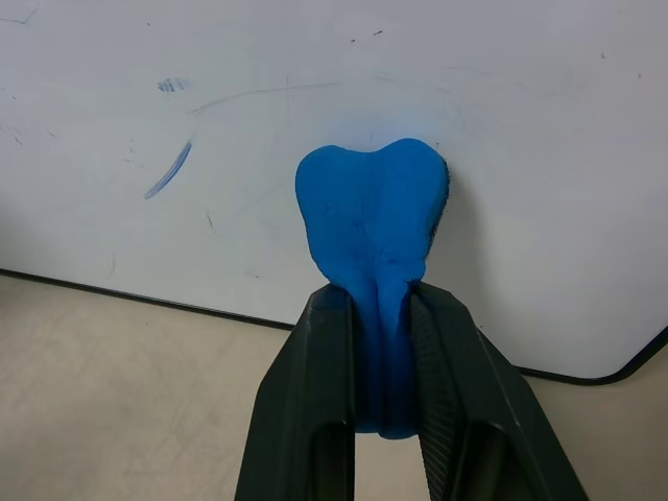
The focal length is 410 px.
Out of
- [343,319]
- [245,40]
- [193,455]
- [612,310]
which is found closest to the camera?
[343,319]

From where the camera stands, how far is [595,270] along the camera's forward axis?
0.373 feet

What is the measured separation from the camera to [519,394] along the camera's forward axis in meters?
0.063

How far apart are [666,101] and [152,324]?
0.186 meters

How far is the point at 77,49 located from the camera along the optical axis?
0.105m

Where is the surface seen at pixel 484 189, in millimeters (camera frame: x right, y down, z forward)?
(41, -16, 107)

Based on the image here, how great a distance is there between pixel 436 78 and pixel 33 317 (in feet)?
0.630

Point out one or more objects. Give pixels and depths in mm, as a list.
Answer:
- drawings (170, 172): 127 mm

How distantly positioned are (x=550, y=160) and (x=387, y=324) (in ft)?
0.187

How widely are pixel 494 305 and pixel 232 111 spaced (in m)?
0.097

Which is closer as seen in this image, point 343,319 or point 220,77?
point 343,319

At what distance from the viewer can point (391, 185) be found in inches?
3.77

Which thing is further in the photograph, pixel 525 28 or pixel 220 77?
pixel 220 77

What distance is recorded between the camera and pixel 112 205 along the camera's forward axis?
142 mm

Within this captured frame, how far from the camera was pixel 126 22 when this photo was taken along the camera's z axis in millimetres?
98

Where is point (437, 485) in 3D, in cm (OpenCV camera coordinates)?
(1.8, 4.0, 6.9)

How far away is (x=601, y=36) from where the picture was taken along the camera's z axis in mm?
80

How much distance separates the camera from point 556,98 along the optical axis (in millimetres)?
89
